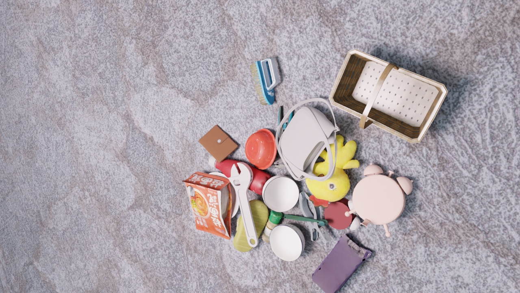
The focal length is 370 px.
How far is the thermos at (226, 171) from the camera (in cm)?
124.0
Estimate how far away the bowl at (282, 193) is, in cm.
115.9
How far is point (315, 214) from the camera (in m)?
1.127
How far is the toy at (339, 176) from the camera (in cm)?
105.3
